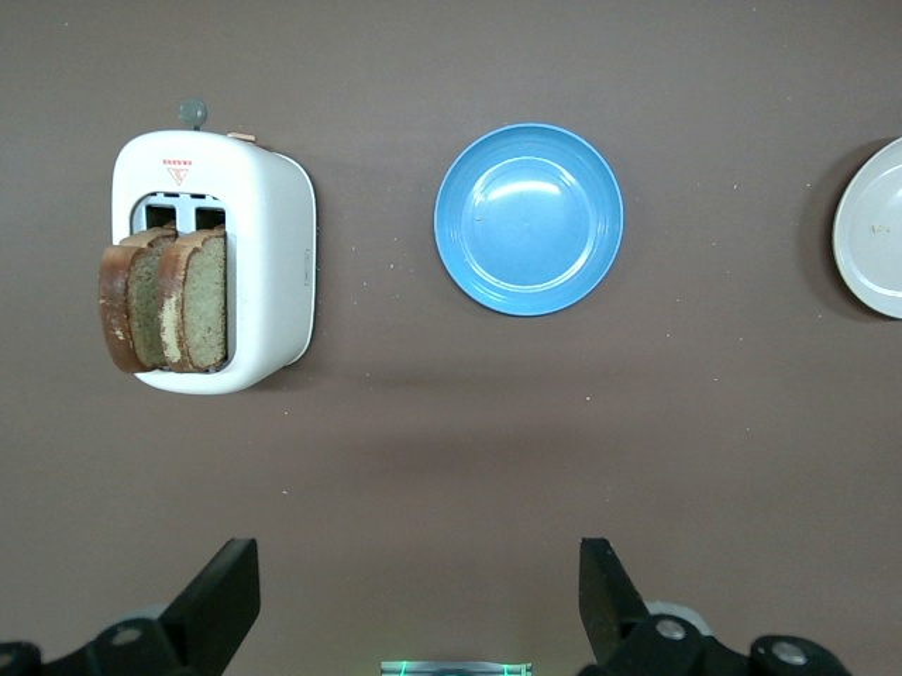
**Question:** quick depth q: does the blue plate near x=530, y=203 need to go farther from the cam or closer to the cam to get to the top bread slice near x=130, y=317?
**Answer:** closer

**Question:** one word, left or right: which side of the blue plate near x=530, y=203 is the top bread slice on in the picture?
**Answer:** left

**Question:** To get to the top bread slice, does the blue plate near x=530, y=203 need to travel up or down in the frame?
**Answer:** down

**Question:** At a 28 cm opening, is the blue plate near x=530, y=203 too wide for the gripper fingers?
**Answer:** no

